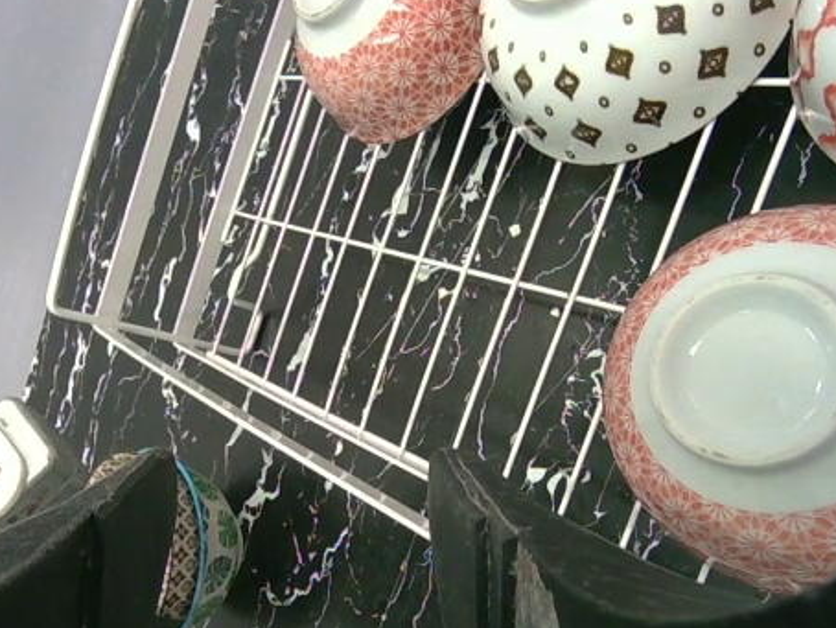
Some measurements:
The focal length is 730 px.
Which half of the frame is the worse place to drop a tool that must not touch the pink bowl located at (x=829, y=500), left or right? Right
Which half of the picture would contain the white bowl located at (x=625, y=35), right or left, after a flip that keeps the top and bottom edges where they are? Left
